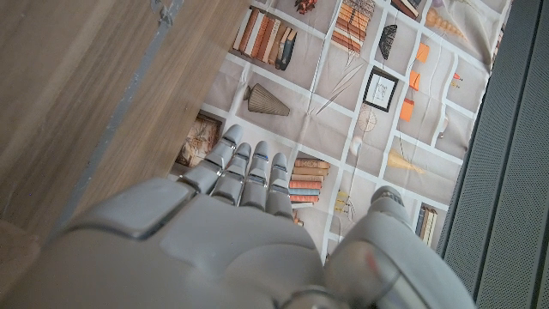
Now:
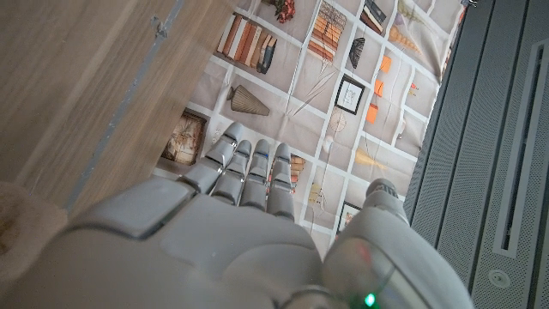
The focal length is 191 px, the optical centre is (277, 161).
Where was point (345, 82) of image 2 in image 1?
[375, 76]
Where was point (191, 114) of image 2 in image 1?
[206, 116]
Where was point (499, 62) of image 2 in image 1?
out of view
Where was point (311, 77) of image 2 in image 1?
[336, 72]
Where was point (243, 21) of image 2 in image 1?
[260, 15]
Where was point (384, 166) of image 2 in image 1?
[423, 171]
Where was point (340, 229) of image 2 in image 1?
hidden
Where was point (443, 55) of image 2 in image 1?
[494, 38]
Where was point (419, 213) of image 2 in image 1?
[460, 224]
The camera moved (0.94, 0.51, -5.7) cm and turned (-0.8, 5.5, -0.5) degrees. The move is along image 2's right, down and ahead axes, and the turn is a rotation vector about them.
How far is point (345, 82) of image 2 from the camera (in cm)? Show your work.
Same point in image 1: (375, 76)
Lens distortion: small, but non-square pixels can throw off triangulation
Depth by eye ≈ 68.9 cm
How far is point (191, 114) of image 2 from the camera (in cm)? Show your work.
Same point in image 1: (206, 116)
Lens distortion: small
With the camera's turn undone = (206, 116) rotated by (0.8, -5.5, 0.5) degrees = (184, 110)
Disparity in x = 184 - 191 = -7 px, too small to triangulate
Depth by eye ≈ 54.4 cm
